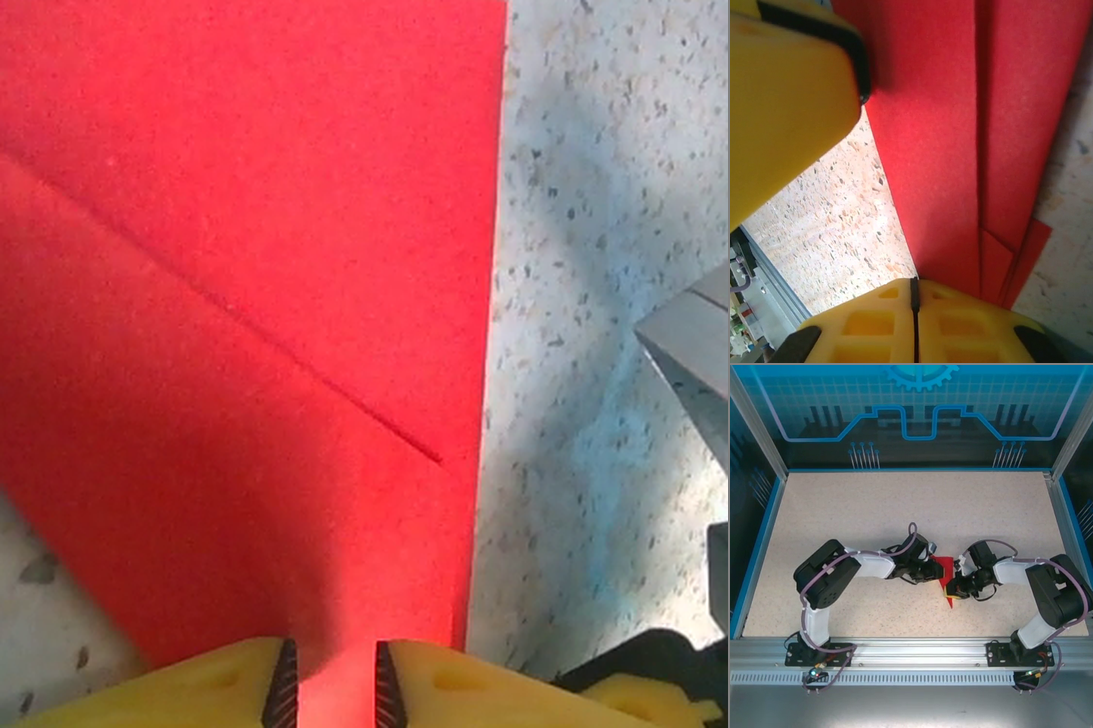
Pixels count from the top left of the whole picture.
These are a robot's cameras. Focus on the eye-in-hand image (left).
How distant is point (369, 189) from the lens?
3.39 inches

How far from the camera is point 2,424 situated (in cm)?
6.3

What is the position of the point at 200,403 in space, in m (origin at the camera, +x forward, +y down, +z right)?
(0.073, 0.004, -0.016)

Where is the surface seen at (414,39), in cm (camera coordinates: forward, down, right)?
(8.7, -3.7, 0.6)

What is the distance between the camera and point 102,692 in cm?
7.2

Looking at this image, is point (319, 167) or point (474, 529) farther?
point (474, 529)

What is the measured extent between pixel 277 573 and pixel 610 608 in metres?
0.122

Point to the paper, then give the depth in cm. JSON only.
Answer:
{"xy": [191, 323], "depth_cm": 7.1}

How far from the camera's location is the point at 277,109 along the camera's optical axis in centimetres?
7.6

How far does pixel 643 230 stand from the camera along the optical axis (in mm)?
158

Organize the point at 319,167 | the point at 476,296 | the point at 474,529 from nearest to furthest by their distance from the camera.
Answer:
the point at 319,167, the point at 476,296, the point at 474,529

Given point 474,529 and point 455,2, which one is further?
point 474,529

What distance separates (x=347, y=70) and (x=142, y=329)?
0.036 m

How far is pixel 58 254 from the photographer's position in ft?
0.201

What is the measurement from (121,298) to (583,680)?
0.111 m

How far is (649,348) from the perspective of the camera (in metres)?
0.116

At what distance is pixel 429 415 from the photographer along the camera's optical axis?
0.329 ft

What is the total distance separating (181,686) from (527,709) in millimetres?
34
